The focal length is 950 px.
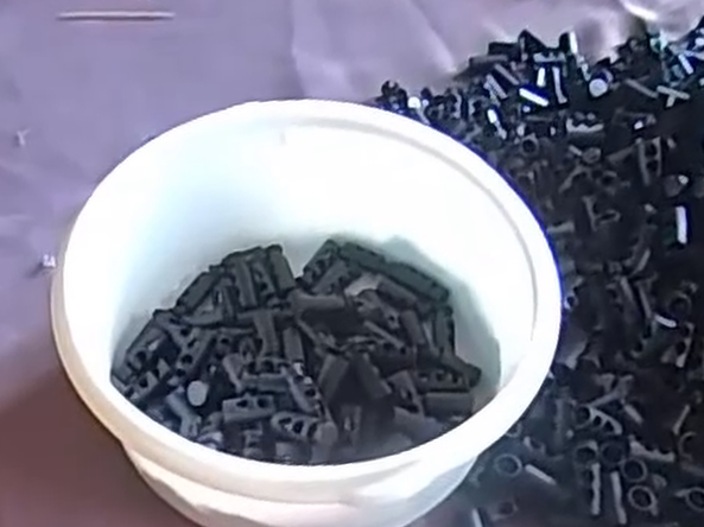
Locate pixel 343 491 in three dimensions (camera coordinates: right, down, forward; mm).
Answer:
(-2, 65, 268)

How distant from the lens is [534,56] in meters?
0.497

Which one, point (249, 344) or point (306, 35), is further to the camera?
point (306, 35)

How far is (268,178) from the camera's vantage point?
0.387m

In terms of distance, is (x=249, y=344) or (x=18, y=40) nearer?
(x=249, y=344)

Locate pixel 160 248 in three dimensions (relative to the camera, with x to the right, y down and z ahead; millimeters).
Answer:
(-77, -6, 380)

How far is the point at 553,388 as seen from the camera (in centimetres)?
35.4

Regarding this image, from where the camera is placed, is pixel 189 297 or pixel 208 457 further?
pixel 189 297

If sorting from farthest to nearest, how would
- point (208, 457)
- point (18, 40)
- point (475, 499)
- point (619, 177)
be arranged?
1. point (18, 40)
2. point (619, 177)
3. point (475, 499)
4. point (208, 457)

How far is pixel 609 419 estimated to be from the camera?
13.67 inches

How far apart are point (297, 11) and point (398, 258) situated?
18.5 cm

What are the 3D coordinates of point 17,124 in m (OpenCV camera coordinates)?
(-0.164, -0.068, 0.462)

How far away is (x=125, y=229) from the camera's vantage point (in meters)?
0.355

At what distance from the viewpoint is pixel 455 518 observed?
0.335 metres

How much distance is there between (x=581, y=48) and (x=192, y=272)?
0.254 m

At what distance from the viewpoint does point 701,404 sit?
1.154 ft

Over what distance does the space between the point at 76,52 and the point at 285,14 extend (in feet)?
0.371

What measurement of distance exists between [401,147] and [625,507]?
0.155 metres

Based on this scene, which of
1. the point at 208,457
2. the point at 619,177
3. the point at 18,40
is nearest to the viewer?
the point at 208,457

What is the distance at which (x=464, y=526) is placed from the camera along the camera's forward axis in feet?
1.093

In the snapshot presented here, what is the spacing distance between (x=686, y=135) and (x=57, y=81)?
0.990 feet

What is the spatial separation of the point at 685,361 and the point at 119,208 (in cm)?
21.6

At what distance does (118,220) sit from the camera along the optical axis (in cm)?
34.8
